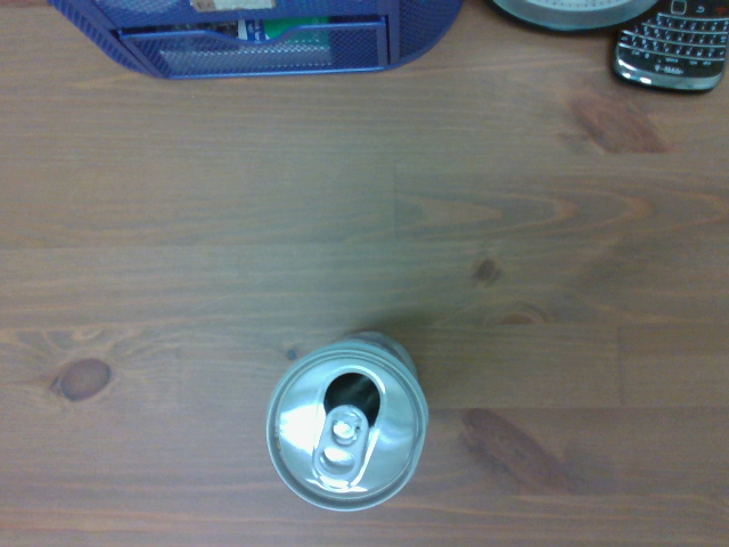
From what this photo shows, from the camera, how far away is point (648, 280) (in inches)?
14.22

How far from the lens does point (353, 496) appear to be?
0.779 feet

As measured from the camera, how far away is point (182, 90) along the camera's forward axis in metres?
0.37

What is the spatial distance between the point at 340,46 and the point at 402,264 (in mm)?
115

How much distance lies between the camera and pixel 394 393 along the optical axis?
23.0 centimetres

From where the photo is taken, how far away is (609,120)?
0.36 metres

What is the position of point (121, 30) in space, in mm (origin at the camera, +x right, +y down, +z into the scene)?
(-110, -107, 314)

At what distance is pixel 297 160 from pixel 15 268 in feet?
0.53

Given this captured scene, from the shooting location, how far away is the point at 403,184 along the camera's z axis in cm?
36.8

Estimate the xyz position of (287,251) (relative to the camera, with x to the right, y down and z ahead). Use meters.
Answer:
(-0.042, -0.009, 0.369)

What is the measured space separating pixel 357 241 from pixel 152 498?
0.17 meters

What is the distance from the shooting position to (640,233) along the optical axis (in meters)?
0.36

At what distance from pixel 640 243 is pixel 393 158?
0.447 feet

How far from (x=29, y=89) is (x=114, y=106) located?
0.05m

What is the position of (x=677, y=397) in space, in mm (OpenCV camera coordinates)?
(160, 67, 358)

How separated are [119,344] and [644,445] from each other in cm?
27.9

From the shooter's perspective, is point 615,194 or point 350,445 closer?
point 350,445

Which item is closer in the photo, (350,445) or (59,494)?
(350,445)

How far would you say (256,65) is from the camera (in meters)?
0.36

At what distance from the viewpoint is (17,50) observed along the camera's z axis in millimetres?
377

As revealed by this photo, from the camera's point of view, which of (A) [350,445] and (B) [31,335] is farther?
(B) [31,335]
